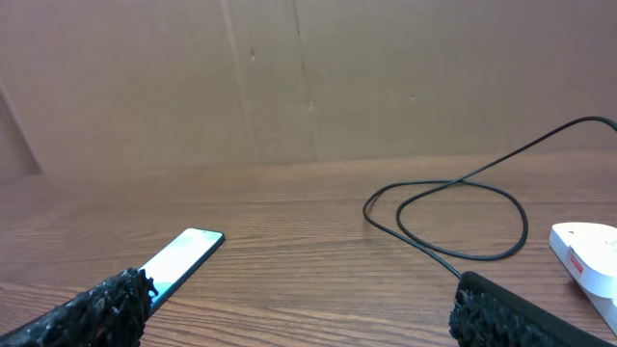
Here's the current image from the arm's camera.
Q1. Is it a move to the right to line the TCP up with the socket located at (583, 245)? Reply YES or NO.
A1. YES

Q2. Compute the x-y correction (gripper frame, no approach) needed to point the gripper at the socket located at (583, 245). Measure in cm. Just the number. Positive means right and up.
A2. 24.7, -10.3

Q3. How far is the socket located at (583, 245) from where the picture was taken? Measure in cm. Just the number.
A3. 27.7

